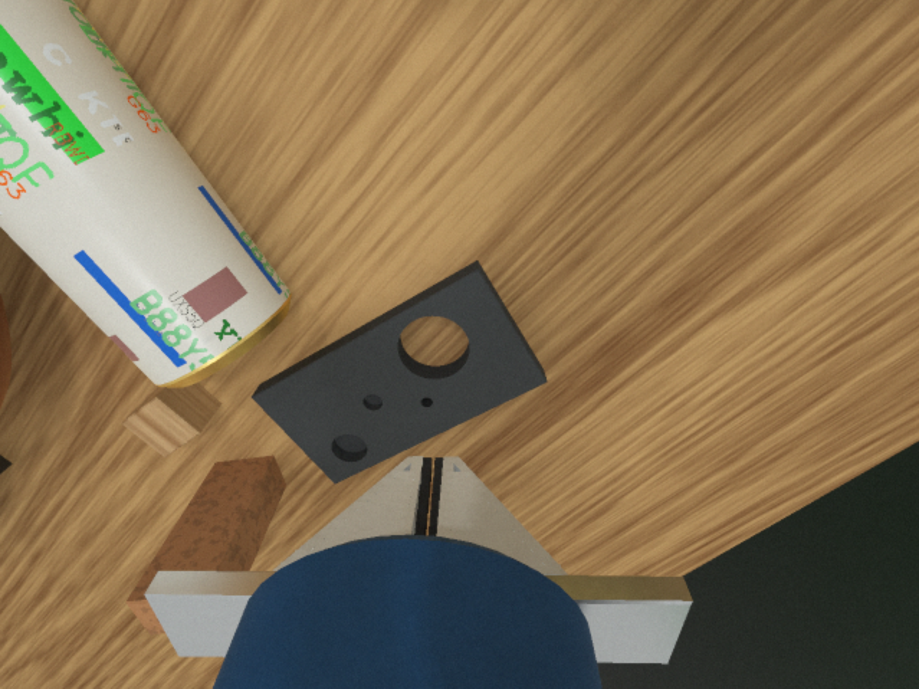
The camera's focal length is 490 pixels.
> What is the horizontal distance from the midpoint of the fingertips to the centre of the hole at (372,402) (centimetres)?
3.6
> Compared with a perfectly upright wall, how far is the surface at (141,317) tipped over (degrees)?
86
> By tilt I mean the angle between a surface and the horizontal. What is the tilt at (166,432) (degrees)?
0
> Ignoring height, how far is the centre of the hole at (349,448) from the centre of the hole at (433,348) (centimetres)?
6.3
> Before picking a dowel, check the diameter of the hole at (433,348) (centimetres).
2.8
